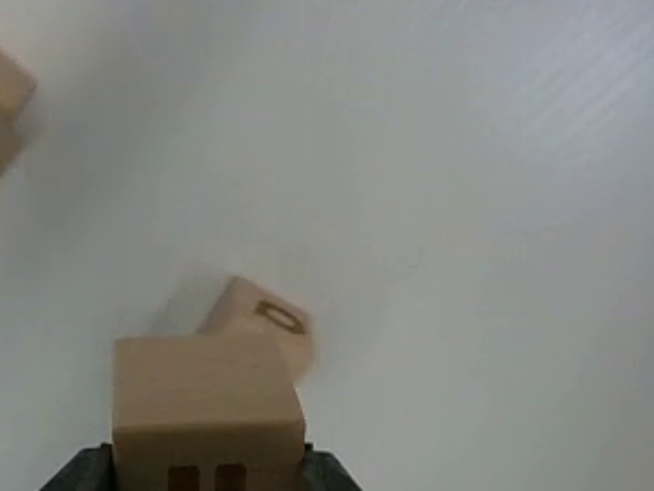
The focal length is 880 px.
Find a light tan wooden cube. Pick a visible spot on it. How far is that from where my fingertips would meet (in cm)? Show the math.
Where the fingertips would meet: pixel (208, 462), depth ~ 14.9 cm
Light tan wooden cube: pixel (207, 413), depth ~ 13.5 cm
Ahead = object depth - fingertip depth = 13.5 - 14.9 = -1.4 cm
Right of the fingertips ~ 0.0 cm
Down from the fingertips ~ -0.9 cm
Straight-line distance = sqrt(ahead**2 + right**2 + down**2) = sqrt((-1.4)**2 + 0.0**2 + (-0.9)**2) = 1.7 cm
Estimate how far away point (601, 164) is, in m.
0.272
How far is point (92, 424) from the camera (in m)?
0.319
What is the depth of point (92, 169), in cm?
27.3
